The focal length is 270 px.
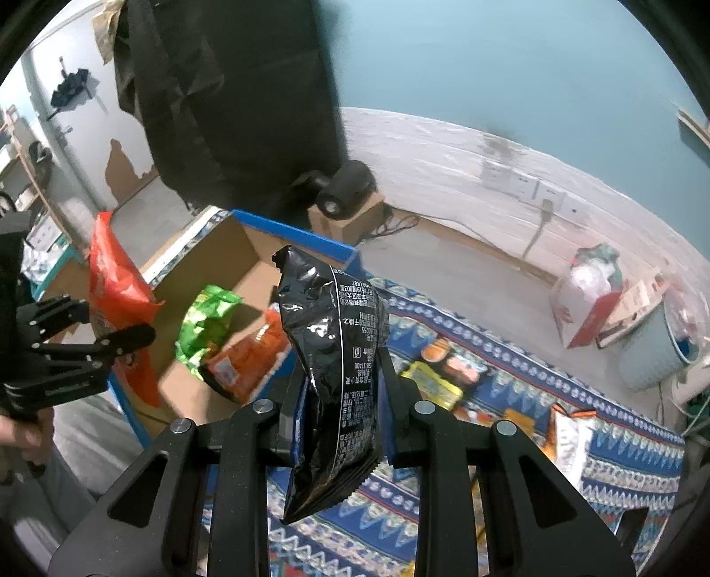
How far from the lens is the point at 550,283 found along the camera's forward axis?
2.403 feet

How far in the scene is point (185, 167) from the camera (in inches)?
25.46

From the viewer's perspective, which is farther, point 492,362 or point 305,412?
point 492,362

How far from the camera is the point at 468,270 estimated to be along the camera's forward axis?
834mm

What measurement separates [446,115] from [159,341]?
2.738ft

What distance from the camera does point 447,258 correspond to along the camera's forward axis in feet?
2.868

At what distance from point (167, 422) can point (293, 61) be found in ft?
2.846

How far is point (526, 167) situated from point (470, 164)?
17.2cm

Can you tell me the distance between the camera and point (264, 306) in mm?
402

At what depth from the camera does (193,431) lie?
0.062 m

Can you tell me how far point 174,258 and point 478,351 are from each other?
23.15 inches

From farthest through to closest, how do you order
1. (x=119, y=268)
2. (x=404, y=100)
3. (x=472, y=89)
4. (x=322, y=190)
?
(x=322, y=190) → (x=404, y=100) → (x=472, y=89) → (x=119, y=268)

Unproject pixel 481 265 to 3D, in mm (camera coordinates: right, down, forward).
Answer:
(461, -72, 833)

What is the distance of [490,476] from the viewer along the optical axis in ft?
0.172

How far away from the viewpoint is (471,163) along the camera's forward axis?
0.673 meters

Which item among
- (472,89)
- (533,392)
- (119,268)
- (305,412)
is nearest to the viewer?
(305,412)

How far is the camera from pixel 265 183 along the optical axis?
757mm

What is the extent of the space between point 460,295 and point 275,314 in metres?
0.657

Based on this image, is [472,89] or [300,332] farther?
[472,89]

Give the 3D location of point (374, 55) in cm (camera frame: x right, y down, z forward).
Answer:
(9.0, -66.7, 57.7)

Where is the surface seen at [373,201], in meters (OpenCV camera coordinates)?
(0.108, -0.308, 0.948)

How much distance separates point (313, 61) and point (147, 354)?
0.846m

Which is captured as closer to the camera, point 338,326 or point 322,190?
point 338,326
